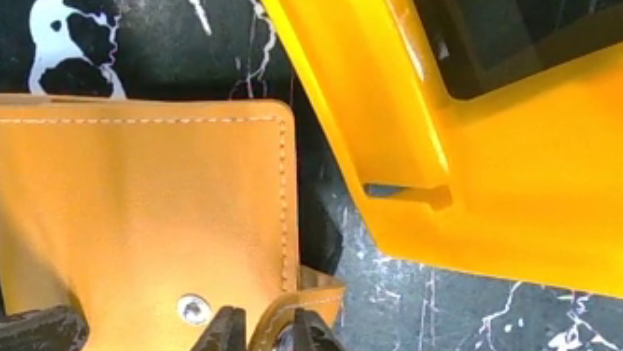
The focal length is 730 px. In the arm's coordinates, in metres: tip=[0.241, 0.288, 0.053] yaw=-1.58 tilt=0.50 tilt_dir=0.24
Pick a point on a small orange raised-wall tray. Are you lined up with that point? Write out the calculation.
Small orange raised-wall tray: at (553, 174)
Where the gripper would land: (287, 278)
Gap right in the image ~ 0.050 m
Gap up in the image ~ 0.037 m
Image right, in the arm's axes = (cos(yaw), sin(yaw)) = (cos(-1.58), sin(-1.58)) = (-0.009, -1.000)
Image up, in the arm's axes = (-sin(yaw), cos(yaw)) = (1.000, -0.009)
Move = gap right * image right + gap up * image up = 0.050 * (-0.009, -1.000) + 0.037 * (1.000, -0.009) = (0.037, -0.050) m
Target = tip + move = (0.241, 0.288) + (0.037, -0.050) = (0.278, 0.238) m
Distance to move = sqrt(0.037**2 + (-0.050)**2) = 0.062 m
Lined up (within 0.02 m)? 0.062 >= 0.02, so no
